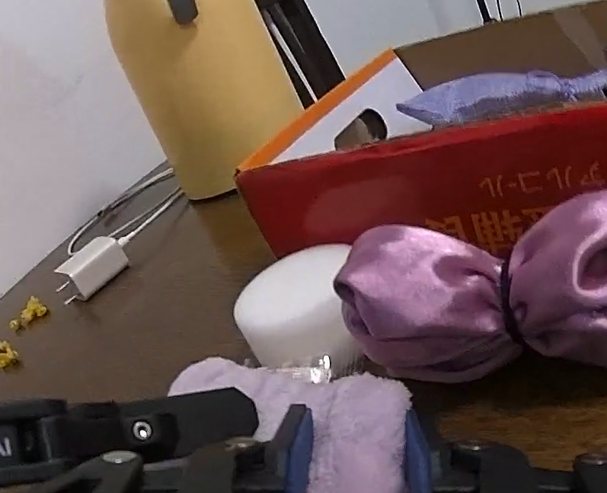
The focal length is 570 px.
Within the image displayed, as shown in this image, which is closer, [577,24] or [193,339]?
[193,339]

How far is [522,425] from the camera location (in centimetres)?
16.1

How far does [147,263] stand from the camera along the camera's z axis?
0.454 metres

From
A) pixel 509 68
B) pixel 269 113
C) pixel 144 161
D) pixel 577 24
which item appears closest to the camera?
pixel 577 24

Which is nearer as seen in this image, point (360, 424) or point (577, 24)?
point (360, 424)

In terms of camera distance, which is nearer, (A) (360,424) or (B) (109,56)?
(A) (360,424)

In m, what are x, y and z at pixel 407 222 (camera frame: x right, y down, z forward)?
(0.044, -0.010, 0.237)

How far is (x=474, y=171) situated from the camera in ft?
0.682

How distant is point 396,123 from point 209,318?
190 millimetres

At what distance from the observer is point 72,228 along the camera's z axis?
720mm

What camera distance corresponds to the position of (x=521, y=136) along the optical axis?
0.190 metres

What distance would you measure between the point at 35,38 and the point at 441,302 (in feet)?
2.396

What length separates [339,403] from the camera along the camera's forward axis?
13.6 centimetres

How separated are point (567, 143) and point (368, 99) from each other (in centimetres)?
21.3

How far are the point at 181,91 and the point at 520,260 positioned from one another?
1.263 feet

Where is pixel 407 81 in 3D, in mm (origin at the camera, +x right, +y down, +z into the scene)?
(79, -130, 425)

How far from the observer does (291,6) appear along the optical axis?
108.0cm

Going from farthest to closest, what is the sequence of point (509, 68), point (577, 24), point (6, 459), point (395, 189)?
1. point (509, 68)
2. point (577, 24)
3. point (395, 189)
4. point (6, 459)

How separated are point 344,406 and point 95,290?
1.186 ft

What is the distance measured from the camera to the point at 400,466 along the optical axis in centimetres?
12.1

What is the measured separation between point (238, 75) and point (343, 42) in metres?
0.929

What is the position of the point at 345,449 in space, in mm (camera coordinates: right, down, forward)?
(9, 47, 124)

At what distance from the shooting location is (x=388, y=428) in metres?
0.128
